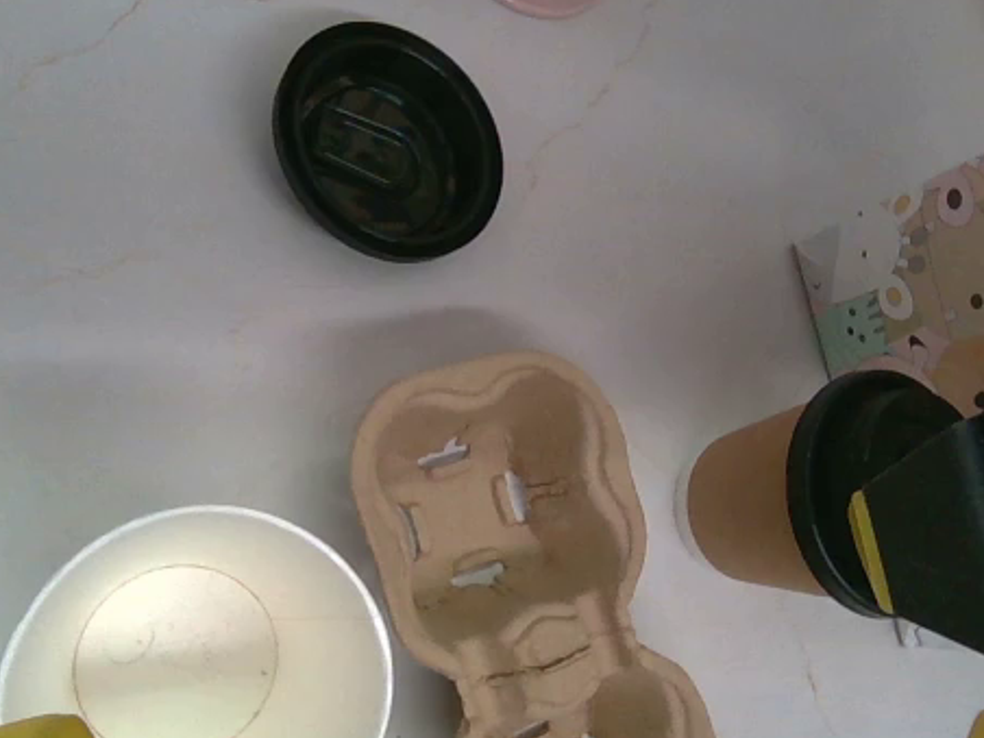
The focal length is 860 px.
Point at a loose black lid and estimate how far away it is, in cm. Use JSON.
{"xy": [388, 140], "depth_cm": 32.9}
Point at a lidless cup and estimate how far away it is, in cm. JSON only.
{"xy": [192, 697], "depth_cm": 27.2}
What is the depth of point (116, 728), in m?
0.262
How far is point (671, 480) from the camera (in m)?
0.375
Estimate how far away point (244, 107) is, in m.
0.314
